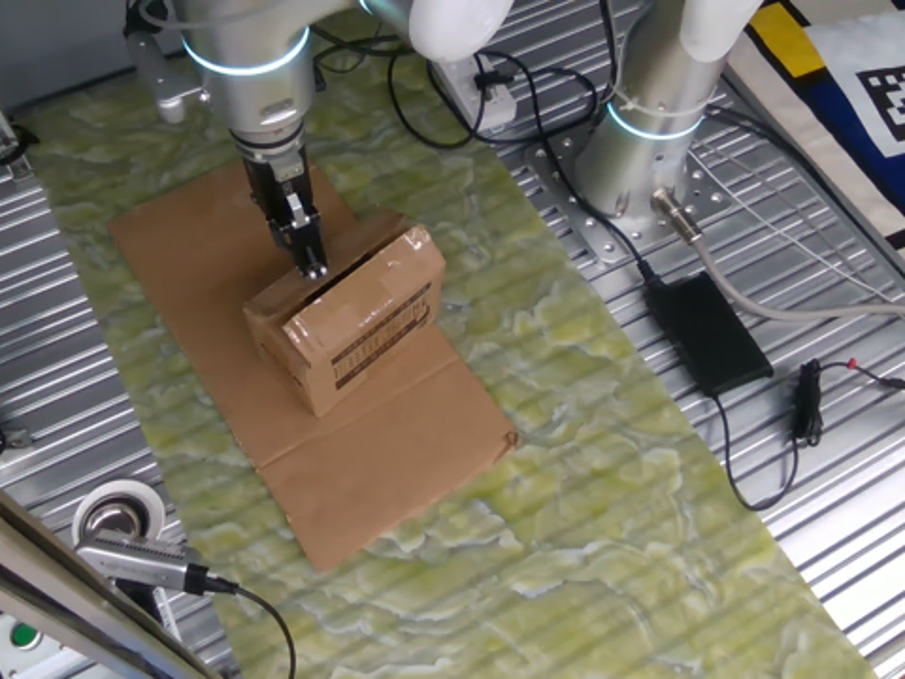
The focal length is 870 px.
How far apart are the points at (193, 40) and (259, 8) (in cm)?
6.7
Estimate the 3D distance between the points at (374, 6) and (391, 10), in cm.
2.3
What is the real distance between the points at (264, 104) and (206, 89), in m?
0.05
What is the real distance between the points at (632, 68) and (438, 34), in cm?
46.7
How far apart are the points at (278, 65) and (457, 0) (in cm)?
16.2
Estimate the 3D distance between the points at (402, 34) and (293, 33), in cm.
9.0
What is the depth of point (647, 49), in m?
0.98
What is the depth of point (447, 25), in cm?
61.6
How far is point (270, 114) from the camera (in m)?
0.72
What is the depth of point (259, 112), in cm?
71.7
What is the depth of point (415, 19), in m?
0.62
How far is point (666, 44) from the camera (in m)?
0.96
